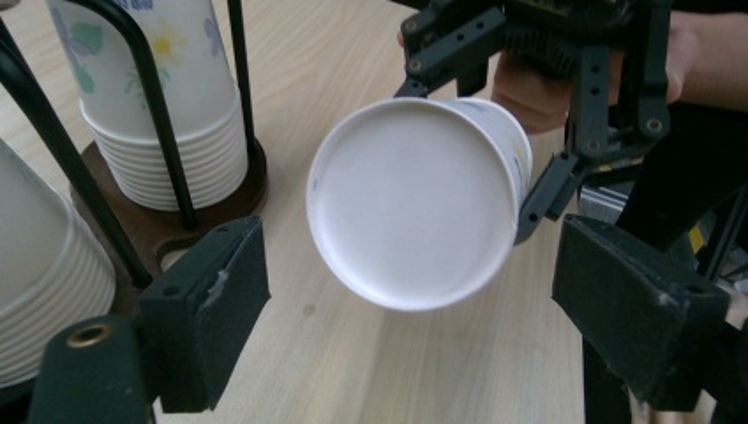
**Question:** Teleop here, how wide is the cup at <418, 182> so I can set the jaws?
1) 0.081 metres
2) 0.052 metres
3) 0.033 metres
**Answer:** 2)

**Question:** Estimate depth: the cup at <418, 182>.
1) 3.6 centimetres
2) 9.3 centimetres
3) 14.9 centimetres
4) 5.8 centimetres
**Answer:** 2)

